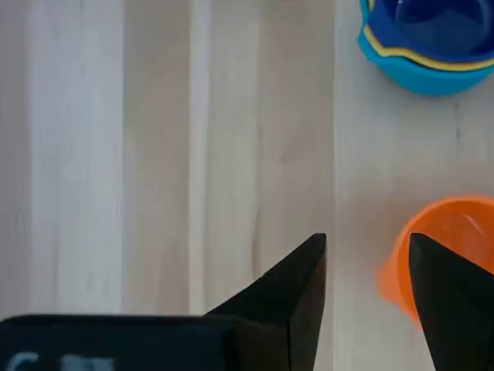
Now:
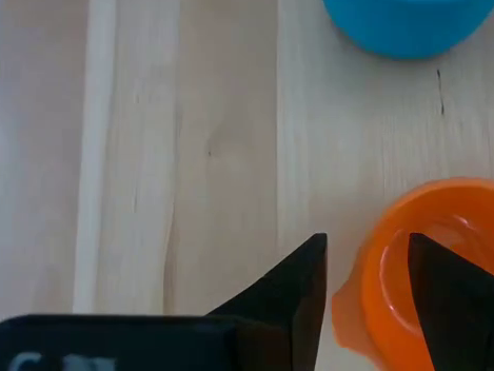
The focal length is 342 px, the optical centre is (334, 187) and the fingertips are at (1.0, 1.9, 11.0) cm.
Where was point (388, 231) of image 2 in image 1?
[413, 228]
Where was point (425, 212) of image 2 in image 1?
[441, 214]
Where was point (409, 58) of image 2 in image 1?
[434, 96]
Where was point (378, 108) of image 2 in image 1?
[409, 132]
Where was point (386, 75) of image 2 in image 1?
[416, 107]
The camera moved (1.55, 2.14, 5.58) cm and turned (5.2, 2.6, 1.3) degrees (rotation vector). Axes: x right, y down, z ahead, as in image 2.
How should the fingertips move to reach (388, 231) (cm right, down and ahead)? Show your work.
Same point in image 1: (413, 228)
Lens distortion: small
Without the rotation = (413, 228) rotated by (-5.2, -2.6, -1.3) degrees = (399, 258)
Shift in y = 258 - 231 = 27 px
Pixels from centre = 258 - 187 = 71 px
Depth = (focal length * move down - pixels from centre * move ahead) / shift = (342 * 2.14 - 71 * 5.58) / 27 = (731.88 - 396.18) / 27 = 335.7 / 27 = 12.4 cm
Right of the camera = (x - centre x) * depth / focal length = (388 - 334) * 12.4 / 342 = 2.0 cm
Down from the camera = (y - centre y) * depth / focal length = (231 - 187) * 12.4 / 342 = 1.6 cm
Offset = (right, down, depth) - fingertips = (2.0, 1.6, 12.4) - (1.0, 1.9, 11.0) = (1.0, -0.3, 1.4) cm
Between the fingers? maybe
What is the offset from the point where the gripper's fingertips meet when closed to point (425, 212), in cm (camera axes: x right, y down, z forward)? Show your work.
Same point in image 1: (441, 214)
Lens distortion: small
Without the rotation = (441, 214) rotated by (-5.2, -2.6, -1.3) degrees = (426, 243)
Shift in y = 243 - 212 = 31 px
Pixels from centre = 243 - 187 = 56 px
Depth = (focal length * move down - pixels from centre * move ahead) / shift = (342 * 2.14 - 56 * 5.58) / 31 = (731.88 - 312.48) / 31 = 419.4 / 31 = 13.5 cm
Right of the camera = (x - centre x) * depth / focal length = (425 - 334) * 13.5 / 342 = 3.6 cm
Down from the camera = (y - centre y) * depth / focal length = (212 - 187) * 13.5 / 342 = 1.0 cm
Offset = (right, down, depth) - fingertips = (3.6, 1.0, 13.5) - (1.0, 1.9, 11.0) = (2.6, -0.9, 2.5) cm
Between the fingers? no
